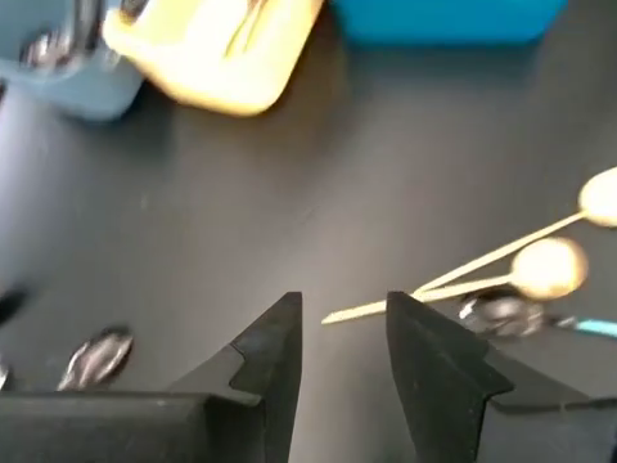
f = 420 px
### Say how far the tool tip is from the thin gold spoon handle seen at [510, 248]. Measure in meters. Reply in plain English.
Estimated at 0.234 m.

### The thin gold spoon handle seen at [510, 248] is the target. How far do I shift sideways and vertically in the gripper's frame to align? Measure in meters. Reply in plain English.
Shift 0.138 m right and 0.055 m down.

